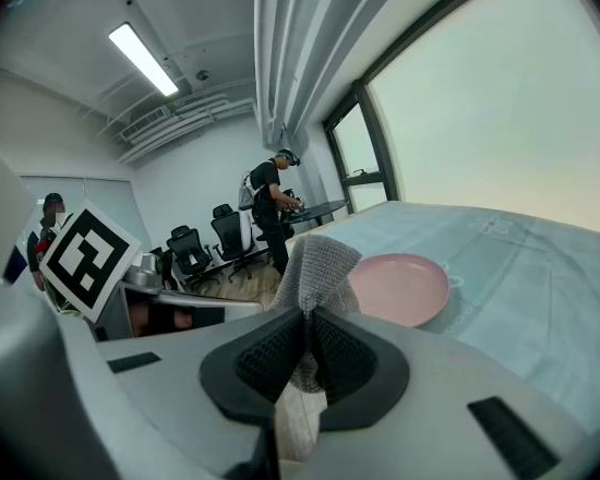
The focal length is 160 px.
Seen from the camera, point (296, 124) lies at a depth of 2.26 m.
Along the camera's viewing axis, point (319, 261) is 0.12 m out.
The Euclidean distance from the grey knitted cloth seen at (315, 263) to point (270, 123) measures 2.53 m.
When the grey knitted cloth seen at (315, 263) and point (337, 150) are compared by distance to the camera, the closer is the grey knitted cloth seen at (315, 263).
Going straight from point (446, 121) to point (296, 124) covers 2.22 m.
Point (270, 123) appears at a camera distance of 1.99 m.
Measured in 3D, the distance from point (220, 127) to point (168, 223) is 2.07 m.
